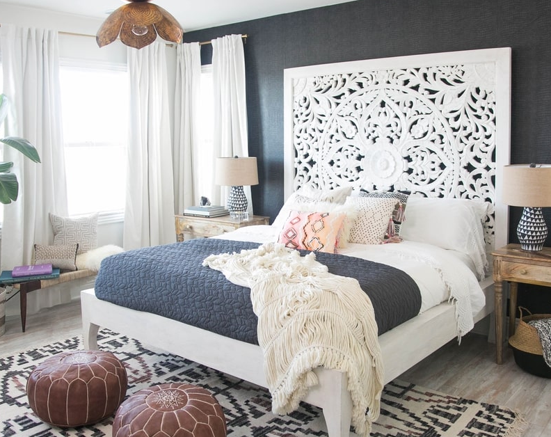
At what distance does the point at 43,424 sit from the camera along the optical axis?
2844mm

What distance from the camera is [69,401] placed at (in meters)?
2.70

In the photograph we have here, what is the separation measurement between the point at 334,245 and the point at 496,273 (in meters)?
1.00

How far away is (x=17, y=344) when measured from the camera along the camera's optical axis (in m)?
4.03

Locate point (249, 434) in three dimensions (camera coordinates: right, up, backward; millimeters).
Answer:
(-126, -1040, -2750)

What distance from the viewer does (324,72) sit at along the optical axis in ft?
15.7

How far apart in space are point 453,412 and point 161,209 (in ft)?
12.0

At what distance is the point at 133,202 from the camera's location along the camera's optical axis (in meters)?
5.54

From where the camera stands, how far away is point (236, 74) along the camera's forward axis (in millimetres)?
5390

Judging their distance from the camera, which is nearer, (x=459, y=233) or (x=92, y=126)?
(x=459, y=233)

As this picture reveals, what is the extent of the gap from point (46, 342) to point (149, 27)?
7.93ft

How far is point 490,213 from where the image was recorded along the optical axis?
4.08 m

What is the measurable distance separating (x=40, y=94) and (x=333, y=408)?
3.71 meters

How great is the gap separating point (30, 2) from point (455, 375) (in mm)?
4135

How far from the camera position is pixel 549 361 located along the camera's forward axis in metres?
3.26

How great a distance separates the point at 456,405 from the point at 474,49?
243cm

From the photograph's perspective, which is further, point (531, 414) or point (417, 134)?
point (417, 134)

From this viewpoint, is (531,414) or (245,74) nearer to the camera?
(531,414)

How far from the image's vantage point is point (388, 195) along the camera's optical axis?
4.19 m

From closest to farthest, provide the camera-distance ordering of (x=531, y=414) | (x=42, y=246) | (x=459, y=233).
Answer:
1. (x=531, y=414)
2. (x=459, y=233)
3. (x=42, y=246)

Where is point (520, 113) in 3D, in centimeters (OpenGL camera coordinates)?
(164, 71, -394)

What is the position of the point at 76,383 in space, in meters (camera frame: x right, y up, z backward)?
(-0.95, -0.79, -2.72)

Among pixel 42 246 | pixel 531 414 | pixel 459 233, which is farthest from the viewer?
pixel 42 246
